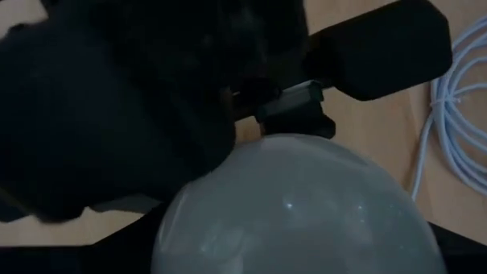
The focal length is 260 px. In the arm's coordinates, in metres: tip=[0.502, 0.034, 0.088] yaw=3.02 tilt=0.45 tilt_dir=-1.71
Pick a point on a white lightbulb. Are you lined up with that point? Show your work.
White lightbulb: at (299, 217)
Going straight down, the gripper lands at: (269, 192)
Gap right in the image ≈ 0.001 m
Gap up in the image ≈ -0.001 m
Image right, in the arm's axes = (cos(yaw), sin(yaw)) = (cos(3.02), sin(3.02)) = (-0.993, 0.121)
Image up, in the arm's axes = (-sin(yaw), cos(yaw)) = (-0.121, -0.993)
Move = gap right × image right + gap up × image up = 0.001 × (-0.993, 0.121) + (-0.001) × (-0.121, -0.993) = (-0.001, 0.001) m
Target = tip + move = (0.502, 0.034) + (-0.001, 0.001) = (0.501, 0.035) m
Length of the move = √((-0.001)² + 0.001²) = 0.001 m
Lined up (within 0.02 m)? 0.001 < 0.02, so yes
